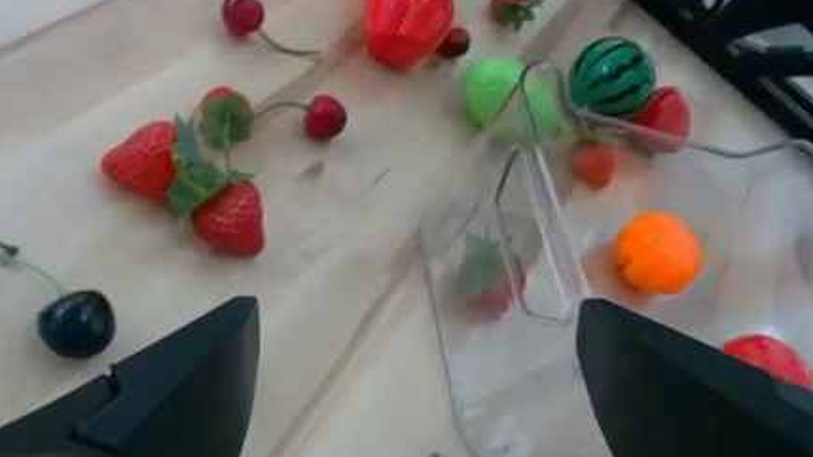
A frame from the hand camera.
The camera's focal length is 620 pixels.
Question: If the robot picked up the red cherry at pixel (239,8), would it need to carry it left or right to reach the dark cherry at pixel (76,321)?
Answer: left

Question: With respect to the dark cherry at pixel (76,321), what is the relative position of the red strawberry at pixel (139,162) along the camera's left/right, up/down and forward/back axes? Answer in millimeters.
Answer: right 7 mm, up 60 mm and forward 40 mm

Question: Is the red strawberry at pixel (139,162) more than 10 mm in width?
Answer: yes

Question: Is the red cherry at pixel (239,8) at a smaller or larger distance from the camera than the dark cherry at pixel (76,321)? Say closer or farther.
Answer: farther

